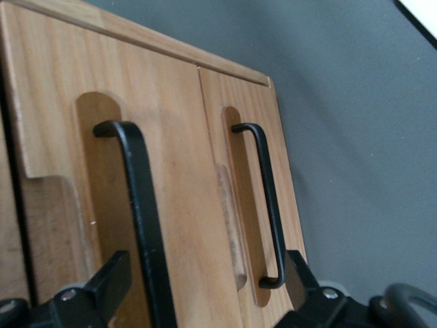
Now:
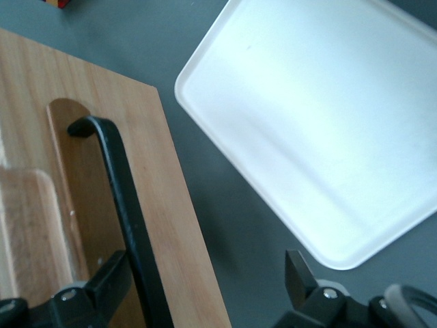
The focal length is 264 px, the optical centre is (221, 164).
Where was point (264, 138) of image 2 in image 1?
out of view
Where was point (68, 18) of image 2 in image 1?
out of view
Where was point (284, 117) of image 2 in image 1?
out of view
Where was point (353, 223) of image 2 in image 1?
out of view
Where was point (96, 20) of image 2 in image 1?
out of view
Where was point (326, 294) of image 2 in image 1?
on the gripper
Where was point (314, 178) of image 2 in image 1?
out of view
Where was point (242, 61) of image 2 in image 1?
out of view
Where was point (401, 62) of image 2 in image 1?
out of view
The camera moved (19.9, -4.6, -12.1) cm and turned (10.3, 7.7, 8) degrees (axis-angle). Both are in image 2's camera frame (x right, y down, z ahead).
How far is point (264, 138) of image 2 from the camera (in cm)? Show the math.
Match in image 1: out of view, so can't triangulate
Depth by eye ≈ 38.0 cm
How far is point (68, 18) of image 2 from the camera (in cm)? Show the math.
Match in image 1: out of view, so can't triangulate
Depth by eye ≈ 59.9 cm
